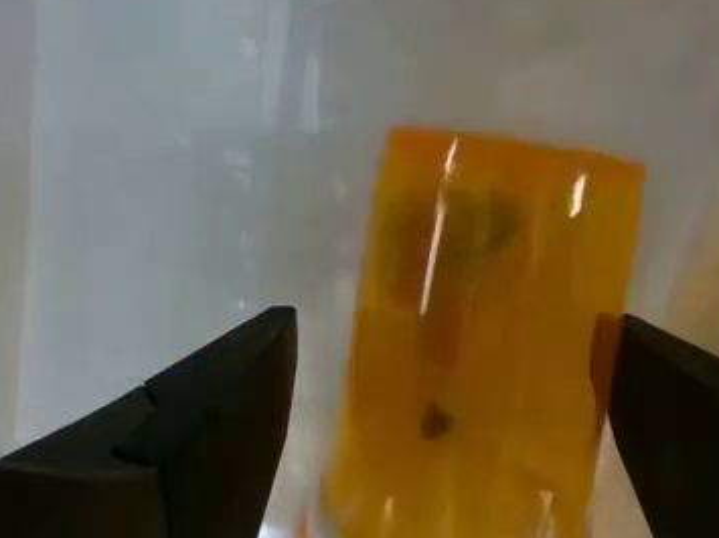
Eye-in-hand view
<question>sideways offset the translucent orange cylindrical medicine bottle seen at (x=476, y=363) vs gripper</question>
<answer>Maybe 0.3 cm right.</answer>
